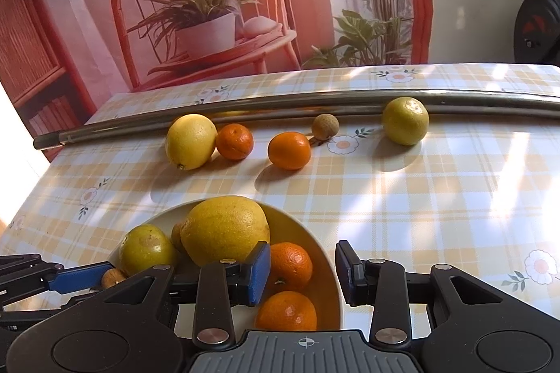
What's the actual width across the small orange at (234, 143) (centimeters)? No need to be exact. 4
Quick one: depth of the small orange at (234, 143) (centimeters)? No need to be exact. 29
